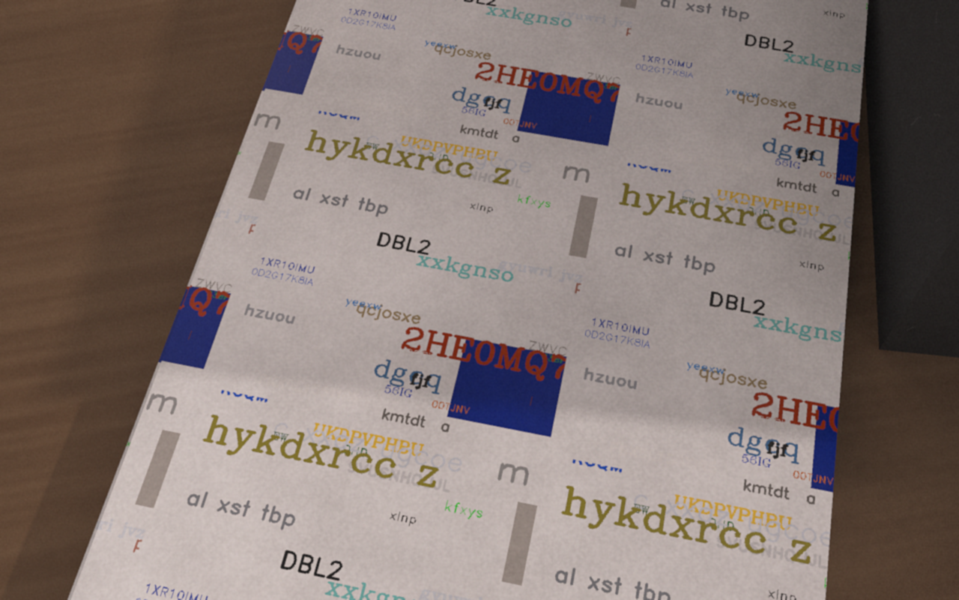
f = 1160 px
Taking depth into account, what's the distance between the point at x=567, y=14 and the point at x=307, y=530?
Options: 0.070 metres | 0.139 metres
Answer: 0.139 metres
What's the camera's distance to the point at x=307, y=530?
Options: 0.021 metres | 0.220 metres | 0.046 metres | 0.100 metres
Answer: 0.220 metres
Checking: how far is the point at x=854, y=25 from the point at x=67, y=586?
Options: 0.217 metres | 0.121 metres | 0.068 metres | 0.038 metres
Answer: 0.217 metres
Which is closer to where the photo was taken from, the point at x=203, y=524 or the point at x=15, y=331?
Options: the point at x=15, y=331 | the point at x=203, y=524
Answer: the point at x=203, y=524
Could you check if the point at x=67, y=586 is closer to the camera than 0.4 metres?
Options: Yes | No
Answer: Yes
Kindly provide the distance between the point at x=15, y=331 and the point at x=203, y=524.
Options: 0.032 metres | 0.340 metres | 0.155 metres | 0.071 metres
Answer: 0.071 metres
